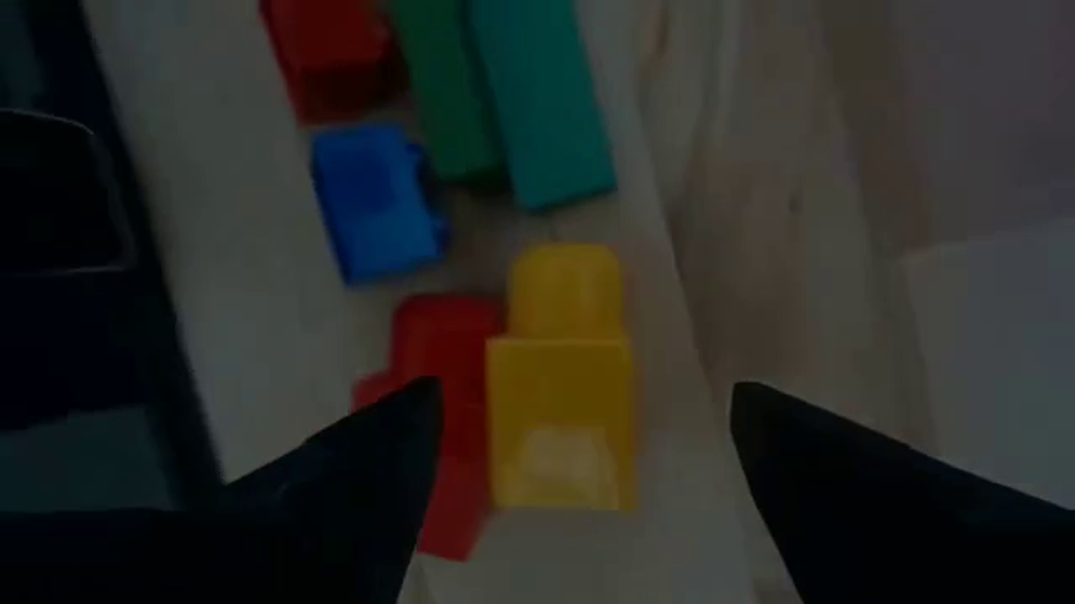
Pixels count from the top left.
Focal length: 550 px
Suppose a haze effect is added that grows stronger toward the bottom of the picture; which of the blue block at (387, 229) or the red block at (338, 52) looks hazier? the blue block
Scanning the picture left to right like English text, which would you reach first, the blue block at (387, 229) or the studded yellow block at (561, 376)? the blue block
In a top-bottom mirrored copy of this photo, which side shows the red block at (338, 52), right or left? left
Compared with the spot now at the image centre, does the red block at (338, 52) slip out of the picture later or earlier when the camera turns left? later
Scanning the photo from the right edge inward, does the studded yellow block at (561, 376) show up earlier than the blue block at (387, 229)? yes
